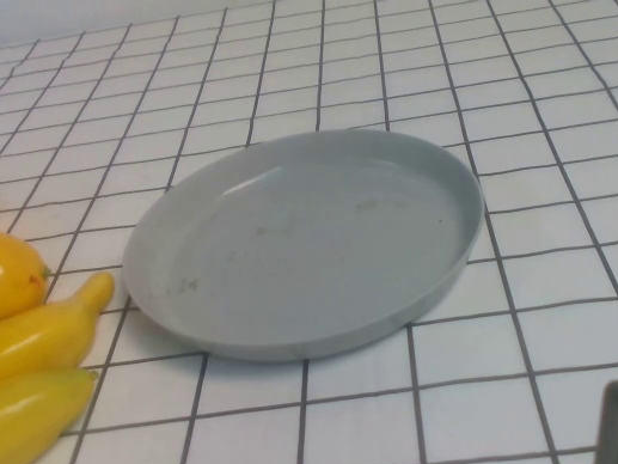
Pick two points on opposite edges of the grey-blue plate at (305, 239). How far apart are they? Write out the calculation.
Physical size ~ 18.7 cm
Edge pixels: (127, 290), (483, 204)
Size in the image = sqrt((483 - 127)**2 + (290 - 204)**2) = 366 px
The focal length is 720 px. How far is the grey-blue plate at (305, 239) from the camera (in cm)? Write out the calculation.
Distance = focal length * physical size / size in the image = 720 * 18.7 / 366 = 36.8 cm
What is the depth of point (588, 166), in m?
0.423
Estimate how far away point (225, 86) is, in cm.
58.6
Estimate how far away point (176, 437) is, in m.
0.307
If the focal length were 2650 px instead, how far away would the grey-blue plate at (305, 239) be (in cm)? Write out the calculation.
Distance = focal length * physical size / size in the image = 2650 * 18.7 / 366 = 135.4 cm
